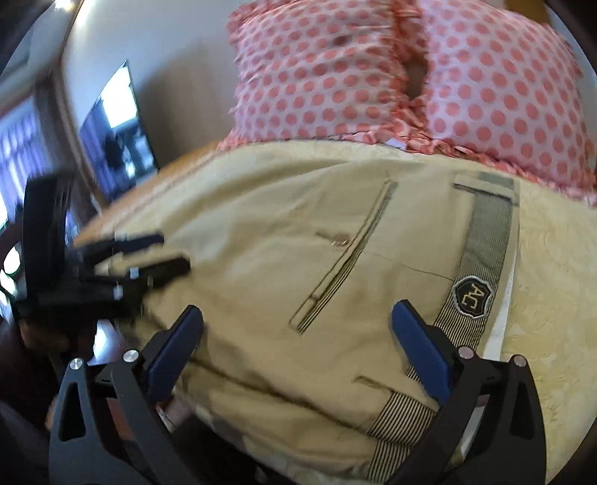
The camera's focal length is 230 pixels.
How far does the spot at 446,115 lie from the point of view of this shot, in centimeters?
29.5
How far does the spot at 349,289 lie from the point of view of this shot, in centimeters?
12.6
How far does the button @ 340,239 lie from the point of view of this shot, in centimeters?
16.0
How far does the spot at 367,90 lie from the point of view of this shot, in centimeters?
35.3
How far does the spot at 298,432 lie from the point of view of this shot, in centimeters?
7.7
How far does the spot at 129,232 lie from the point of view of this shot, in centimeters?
27.8
